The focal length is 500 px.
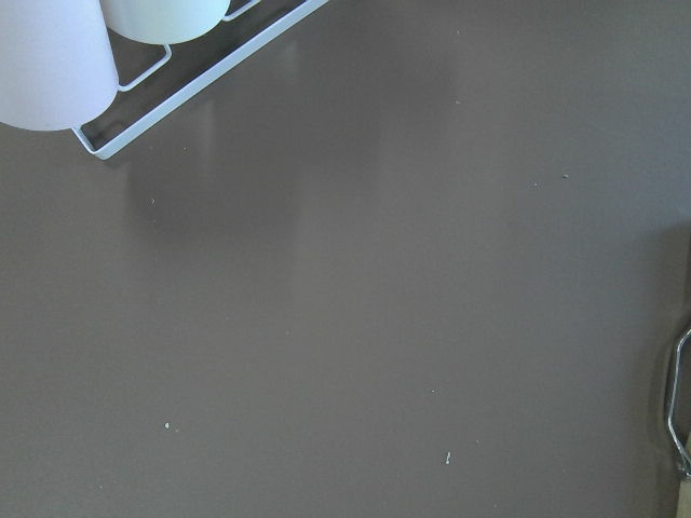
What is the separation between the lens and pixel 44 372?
1.109 ft

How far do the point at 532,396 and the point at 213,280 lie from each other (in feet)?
0.749

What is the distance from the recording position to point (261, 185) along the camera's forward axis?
0.349 metres

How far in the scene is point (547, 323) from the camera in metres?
0.338

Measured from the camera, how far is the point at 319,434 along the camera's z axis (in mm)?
332

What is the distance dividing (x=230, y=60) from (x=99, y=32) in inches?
4.57

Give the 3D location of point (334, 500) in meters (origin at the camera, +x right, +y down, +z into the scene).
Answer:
(-0.008, 0.156, 0.328)

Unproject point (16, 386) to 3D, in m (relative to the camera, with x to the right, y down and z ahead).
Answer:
(-0.222, 0.084, 0.337)

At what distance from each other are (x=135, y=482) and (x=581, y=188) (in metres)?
0.360

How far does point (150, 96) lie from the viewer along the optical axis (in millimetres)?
355

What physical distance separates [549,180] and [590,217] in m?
0.037

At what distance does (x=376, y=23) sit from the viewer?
36.0 centimetres

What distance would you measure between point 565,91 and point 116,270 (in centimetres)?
33.7

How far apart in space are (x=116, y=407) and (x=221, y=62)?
246 millimetres

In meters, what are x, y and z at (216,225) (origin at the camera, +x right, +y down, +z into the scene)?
(-0.089, -0.026, 0.347)

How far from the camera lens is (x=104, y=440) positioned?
333 millimetres

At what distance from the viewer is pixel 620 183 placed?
0.347 metres

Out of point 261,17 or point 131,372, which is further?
point 261,17

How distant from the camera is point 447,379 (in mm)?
335

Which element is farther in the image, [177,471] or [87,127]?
[87,127]
